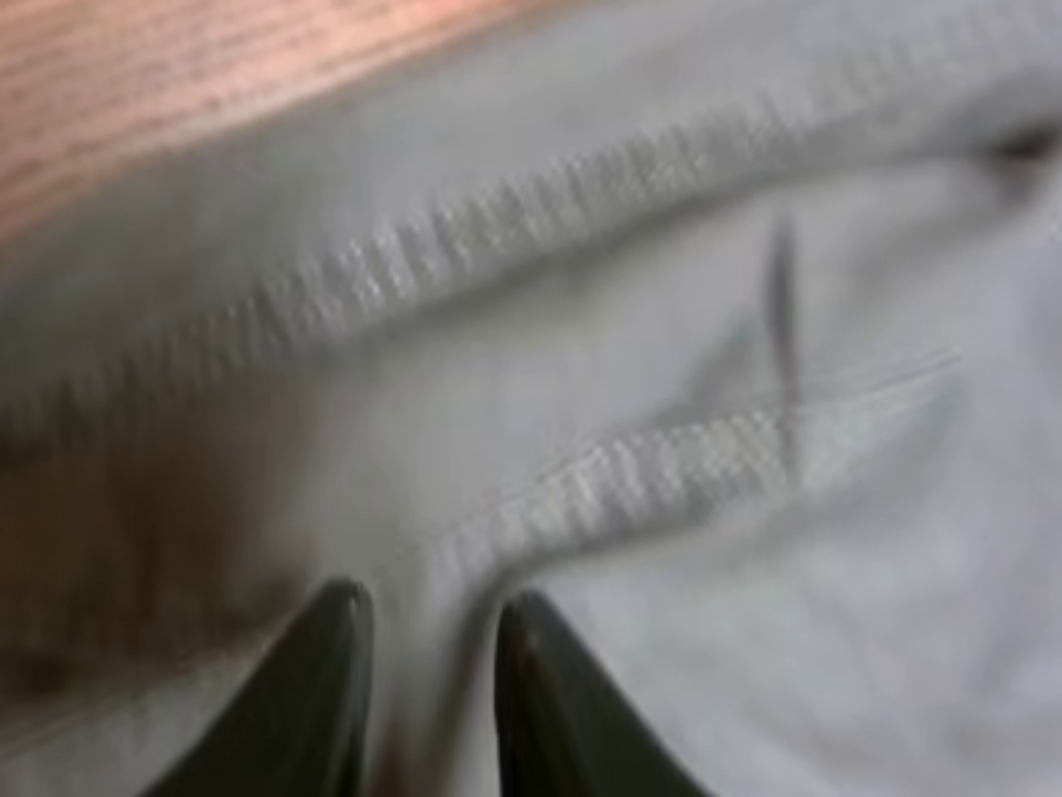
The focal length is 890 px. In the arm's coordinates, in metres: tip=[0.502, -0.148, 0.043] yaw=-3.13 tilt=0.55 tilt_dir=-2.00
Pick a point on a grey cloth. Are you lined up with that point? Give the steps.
Grey cloth: at (743, 312)
Where the gripper would land: (356, 528)
Offset right in the picture ≈ 0.071 m
Offset up in the picture ≈ 0.037 m
Picture right, in the arm's axes = (cos(yaw), sin(yaw)) = (cos(-3.13), sin(-3.13)) = (-1.000, -0.012)
Picture up, in the arm's axes = (-sin(yaw), cos(yaw)) = (0.012, -1.000)
Move = offset right · picture right + offset up · picture up = 0.071 · (-1.000, -0.012) + 0.037 · (0.012, -1.000) = (-0.071, -0.038) m
New position = tip + move = (0.502, -0.148) + (-0.071, -0.038) = (0.431, -0.186) m
Distance to move = √((-0.071)² + (-0.038)²) = 0.081 m
Lined up (within 0.02 m)? 0.081 ≥ 0.02, so no
